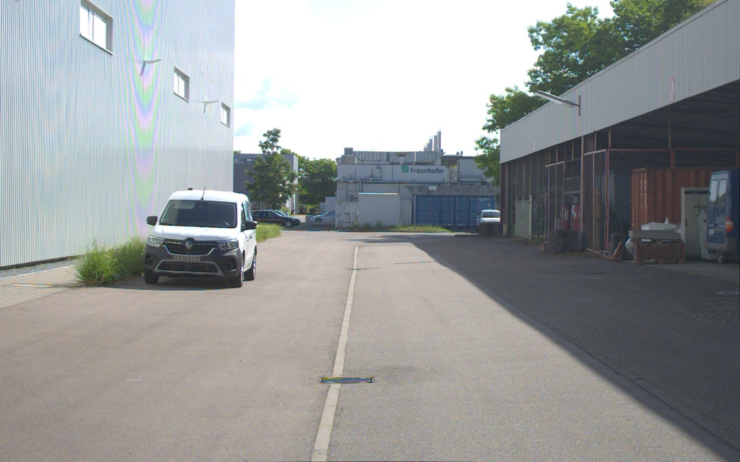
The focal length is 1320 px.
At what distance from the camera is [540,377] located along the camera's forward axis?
38.8 ft

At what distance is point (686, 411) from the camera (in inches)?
387

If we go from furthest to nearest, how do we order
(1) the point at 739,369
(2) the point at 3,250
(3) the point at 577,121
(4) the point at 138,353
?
(3) the point at 577,121 > (2) the point at 3,250 > (4) the point at 138,353 > (1) the point at 739,369

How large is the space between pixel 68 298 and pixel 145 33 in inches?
828

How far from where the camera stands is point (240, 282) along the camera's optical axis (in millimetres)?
25959

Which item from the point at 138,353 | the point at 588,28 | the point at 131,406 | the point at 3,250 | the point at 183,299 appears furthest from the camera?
the point at 588,28

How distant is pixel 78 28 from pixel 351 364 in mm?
19715

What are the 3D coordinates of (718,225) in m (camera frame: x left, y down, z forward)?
(-8.45, -0.01, 31.73)

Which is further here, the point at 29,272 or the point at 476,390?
the point at 29,272

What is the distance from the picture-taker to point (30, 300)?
766 inches

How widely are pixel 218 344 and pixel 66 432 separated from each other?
19.4 ft

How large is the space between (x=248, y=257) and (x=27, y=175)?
567cm

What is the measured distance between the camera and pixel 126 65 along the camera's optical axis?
122 feet

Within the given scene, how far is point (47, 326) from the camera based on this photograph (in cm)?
1599

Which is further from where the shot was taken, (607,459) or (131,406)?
(131,406)

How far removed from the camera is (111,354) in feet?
44.4

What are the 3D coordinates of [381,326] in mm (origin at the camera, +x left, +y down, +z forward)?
(-185, 1335, 17685)

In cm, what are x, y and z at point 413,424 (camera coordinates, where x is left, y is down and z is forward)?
(-33, 143, 958)

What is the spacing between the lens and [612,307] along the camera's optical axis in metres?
19.7

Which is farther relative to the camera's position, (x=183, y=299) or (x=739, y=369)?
(x=183, y=299)

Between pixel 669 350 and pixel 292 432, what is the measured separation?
579cm

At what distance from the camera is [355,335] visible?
656 inches

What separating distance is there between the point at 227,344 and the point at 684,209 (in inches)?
990
